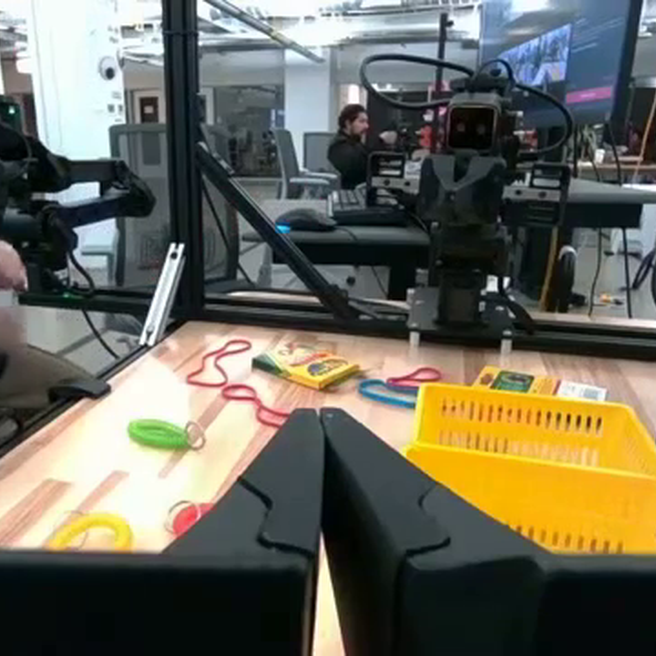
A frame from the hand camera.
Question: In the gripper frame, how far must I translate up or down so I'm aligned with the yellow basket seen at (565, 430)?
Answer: Down 6.9 inches.

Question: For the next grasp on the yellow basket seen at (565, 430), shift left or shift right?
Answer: Right.

